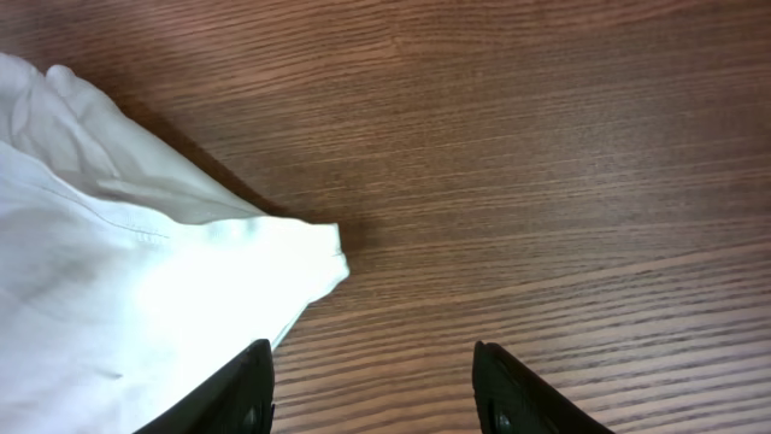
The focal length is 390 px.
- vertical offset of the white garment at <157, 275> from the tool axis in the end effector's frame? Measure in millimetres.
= down 29
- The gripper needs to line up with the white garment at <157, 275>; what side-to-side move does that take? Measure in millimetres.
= left 105
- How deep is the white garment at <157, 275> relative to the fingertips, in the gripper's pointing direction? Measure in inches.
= 3.1
